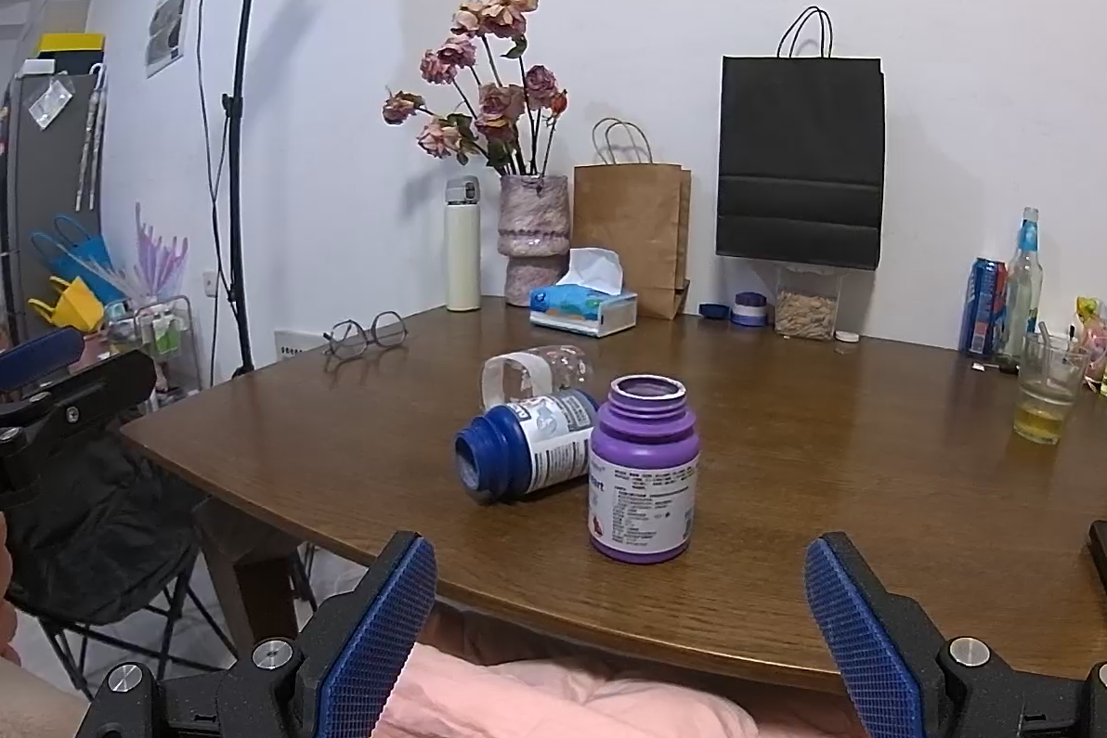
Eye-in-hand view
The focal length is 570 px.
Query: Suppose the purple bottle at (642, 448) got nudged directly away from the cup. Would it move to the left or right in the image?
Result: Left
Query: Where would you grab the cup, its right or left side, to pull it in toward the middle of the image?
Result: Left
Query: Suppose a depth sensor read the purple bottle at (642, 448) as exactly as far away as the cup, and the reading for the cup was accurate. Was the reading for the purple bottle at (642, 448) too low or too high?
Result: Too high
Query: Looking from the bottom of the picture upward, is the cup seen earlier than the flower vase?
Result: Yes
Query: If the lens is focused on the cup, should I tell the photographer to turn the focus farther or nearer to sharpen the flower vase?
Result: Farther
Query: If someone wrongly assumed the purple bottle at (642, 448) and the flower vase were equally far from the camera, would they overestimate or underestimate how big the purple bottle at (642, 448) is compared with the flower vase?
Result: Overestimate
